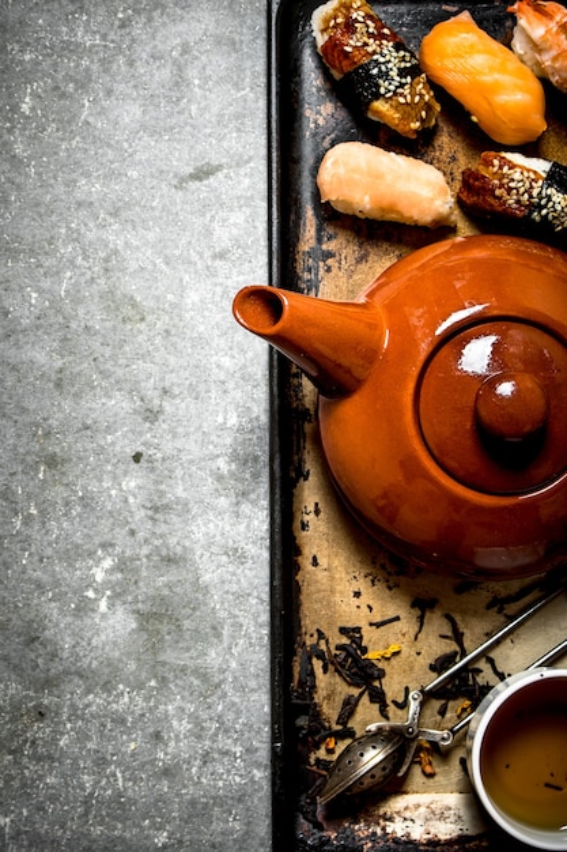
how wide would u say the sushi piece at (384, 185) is 3.1 cm
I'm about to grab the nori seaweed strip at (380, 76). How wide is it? 2.0 cm
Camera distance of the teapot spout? 54.7 cm
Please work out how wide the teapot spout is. 2.9 cm
